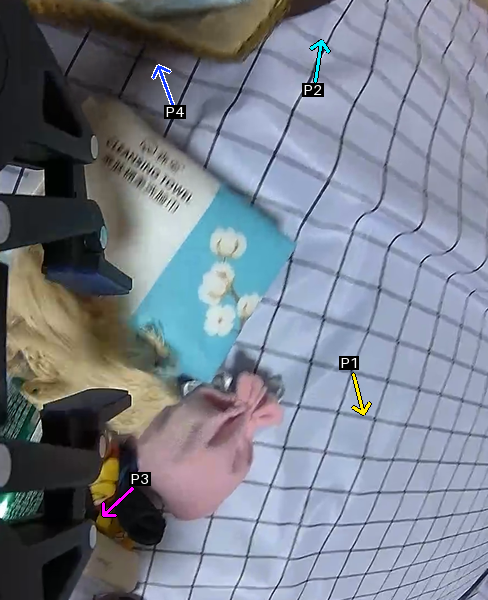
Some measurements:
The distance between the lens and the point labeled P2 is 259 mm.
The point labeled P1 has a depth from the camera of 329 mm.
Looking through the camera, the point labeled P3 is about 220 mm away.
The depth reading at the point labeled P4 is 251 mm.
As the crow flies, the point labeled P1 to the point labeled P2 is 295 mm.
